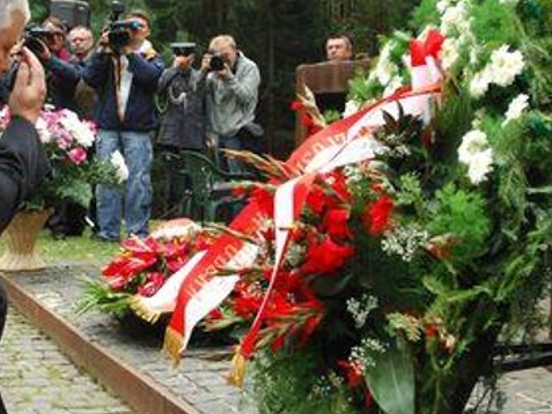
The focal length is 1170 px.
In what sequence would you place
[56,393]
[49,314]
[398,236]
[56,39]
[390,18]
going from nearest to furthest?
[398,236] → [56,393] → [49,314] → [56,39] → [390,18]

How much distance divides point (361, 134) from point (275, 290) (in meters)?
0.54

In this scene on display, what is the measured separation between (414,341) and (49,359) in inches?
140

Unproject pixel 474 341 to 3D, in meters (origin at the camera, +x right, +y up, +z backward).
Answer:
(0.55, -0.38, -3.33)

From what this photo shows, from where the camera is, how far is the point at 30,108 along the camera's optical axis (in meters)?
3.74

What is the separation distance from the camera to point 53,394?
5.59 metres

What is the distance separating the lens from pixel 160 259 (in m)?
6.65

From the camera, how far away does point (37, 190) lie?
28.5ft

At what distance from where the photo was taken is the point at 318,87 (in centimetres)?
899

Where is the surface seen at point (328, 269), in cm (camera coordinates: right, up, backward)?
(15, -19, -348)

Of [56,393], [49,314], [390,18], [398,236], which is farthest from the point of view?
[390,18]

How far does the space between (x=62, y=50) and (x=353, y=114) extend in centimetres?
879

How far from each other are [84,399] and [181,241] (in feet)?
4.29

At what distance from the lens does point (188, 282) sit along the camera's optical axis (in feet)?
12.1

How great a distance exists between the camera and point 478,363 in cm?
336

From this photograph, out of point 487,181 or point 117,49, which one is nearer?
point 487,181

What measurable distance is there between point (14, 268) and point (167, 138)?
11.7 ft

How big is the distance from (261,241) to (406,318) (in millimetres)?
587

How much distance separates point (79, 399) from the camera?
5503mm

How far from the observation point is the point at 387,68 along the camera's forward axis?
4013 millimetres

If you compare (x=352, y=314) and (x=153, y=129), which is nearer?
(x=352, y=314)

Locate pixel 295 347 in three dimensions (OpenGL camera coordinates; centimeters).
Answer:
(6, -43, -363)

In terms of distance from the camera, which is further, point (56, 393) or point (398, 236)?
point (56, 393)
